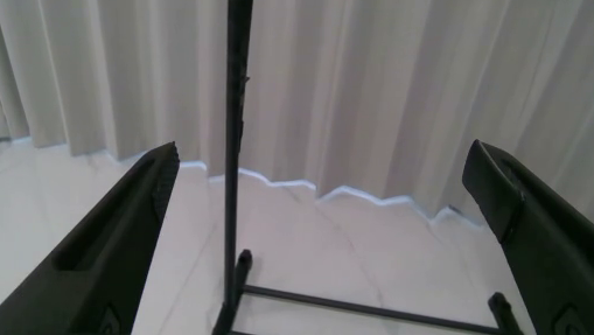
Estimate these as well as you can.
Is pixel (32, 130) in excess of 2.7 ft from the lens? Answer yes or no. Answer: Yes.
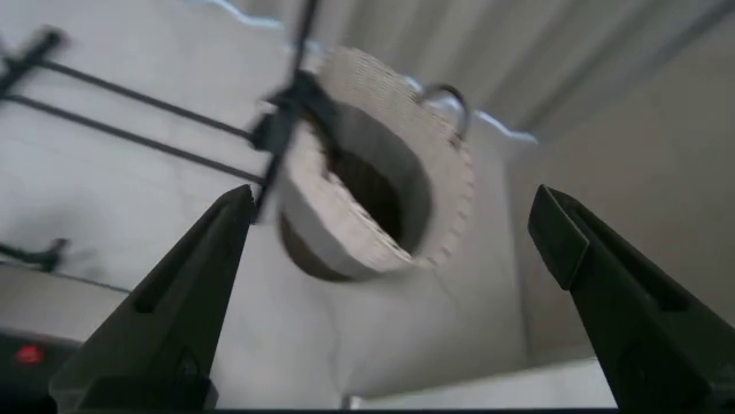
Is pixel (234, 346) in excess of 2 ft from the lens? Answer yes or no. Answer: Yes.
